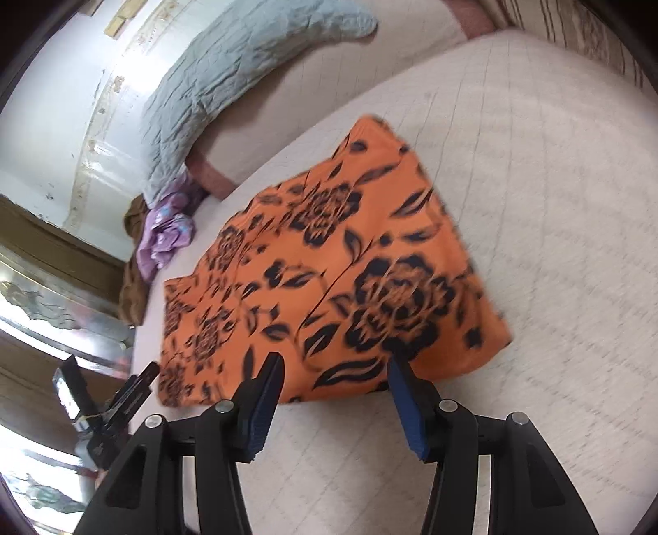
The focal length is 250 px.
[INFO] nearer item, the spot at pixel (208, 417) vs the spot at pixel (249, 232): The spot at pixel (208, 417)
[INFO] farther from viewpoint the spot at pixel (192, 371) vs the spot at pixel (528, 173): The spot at pixel (192, 371)
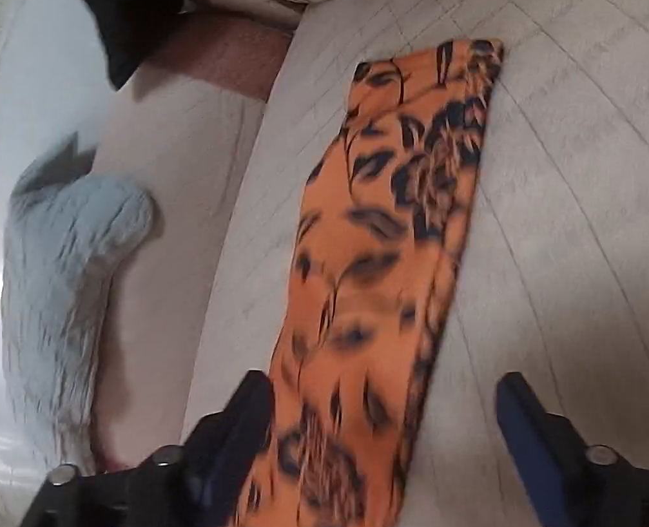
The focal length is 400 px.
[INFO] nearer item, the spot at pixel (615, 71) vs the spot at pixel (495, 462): The spot at pixel (615, 71)
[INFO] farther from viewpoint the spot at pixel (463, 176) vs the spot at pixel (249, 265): The spot at pixel (249, 265)
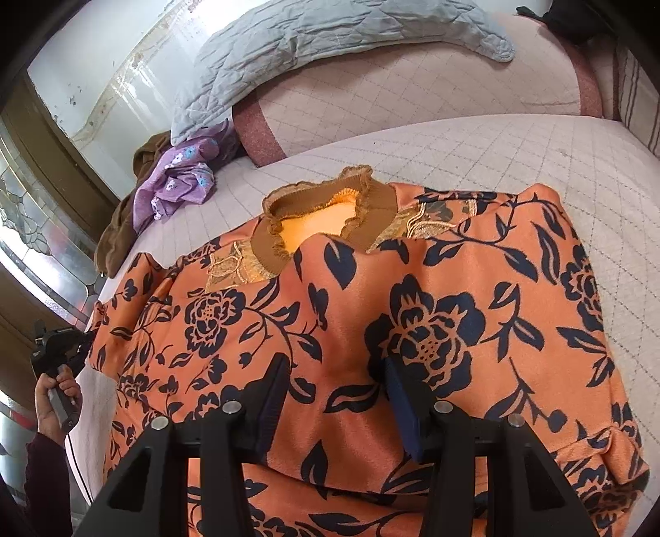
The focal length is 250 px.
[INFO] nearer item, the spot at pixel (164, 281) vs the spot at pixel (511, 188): The spot at pixel (511, 188)
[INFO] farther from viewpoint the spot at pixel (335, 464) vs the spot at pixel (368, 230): The spot at pixel (368, 230)
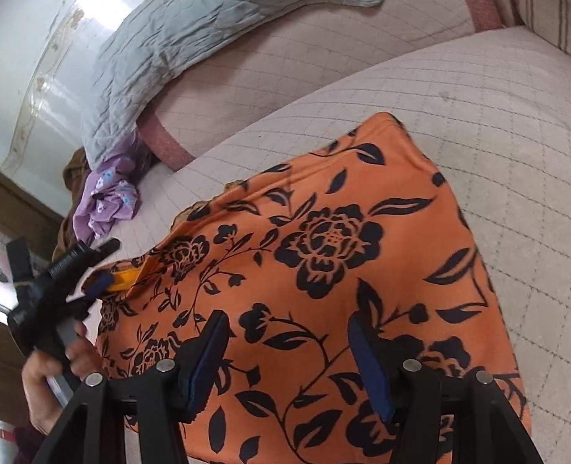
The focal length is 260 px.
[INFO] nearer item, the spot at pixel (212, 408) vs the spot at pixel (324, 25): The spot at pixel (212, 408)
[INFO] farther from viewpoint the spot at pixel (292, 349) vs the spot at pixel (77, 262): The spot at pixel (77, 262)
